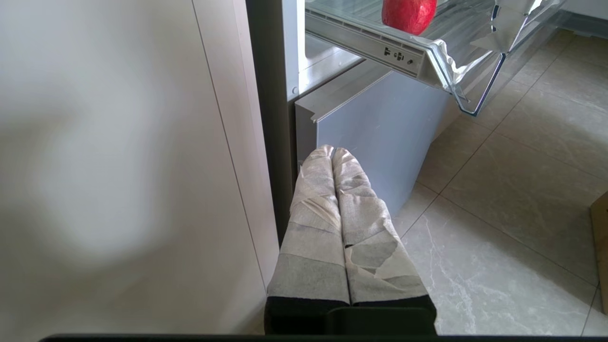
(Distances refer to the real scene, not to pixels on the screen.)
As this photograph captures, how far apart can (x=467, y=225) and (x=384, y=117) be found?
2.887ft

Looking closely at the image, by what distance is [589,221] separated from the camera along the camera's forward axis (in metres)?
1.26

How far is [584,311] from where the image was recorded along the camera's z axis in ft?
3.36

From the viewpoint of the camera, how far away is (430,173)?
1.47m

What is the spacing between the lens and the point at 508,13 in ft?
0.93

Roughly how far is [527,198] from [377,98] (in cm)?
118.5

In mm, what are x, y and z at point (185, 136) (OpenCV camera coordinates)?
(-151, -47, 388)

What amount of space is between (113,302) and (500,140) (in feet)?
5.86

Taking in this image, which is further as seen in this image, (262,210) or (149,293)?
(262,210)

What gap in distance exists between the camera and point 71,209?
0.33 m

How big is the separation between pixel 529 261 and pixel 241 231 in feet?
3.68

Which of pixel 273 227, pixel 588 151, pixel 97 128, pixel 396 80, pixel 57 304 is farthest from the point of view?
pixel 588 151

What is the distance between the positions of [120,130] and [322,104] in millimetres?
272

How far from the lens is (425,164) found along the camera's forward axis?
1.50 metres

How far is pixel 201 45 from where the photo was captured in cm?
33.8

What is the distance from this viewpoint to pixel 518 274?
3.655ft

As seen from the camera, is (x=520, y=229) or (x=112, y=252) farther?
(x=520, y=229)

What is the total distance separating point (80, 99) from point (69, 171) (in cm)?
7.7

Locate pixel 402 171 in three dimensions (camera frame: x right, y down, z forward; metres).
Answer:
(0.300, -0.006, 0.963)

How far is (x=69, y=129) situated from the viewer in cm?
28.5

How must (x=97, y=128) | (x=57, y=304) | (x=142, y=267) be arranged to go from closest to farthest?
(x=97, y=128) < (x=57, y=304) < (x=142, y=267)

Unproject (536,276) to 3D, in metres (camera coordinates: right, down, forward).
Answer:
(0.834, 0.373, 1.107)

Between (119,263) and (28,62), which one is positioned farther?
(119,263)
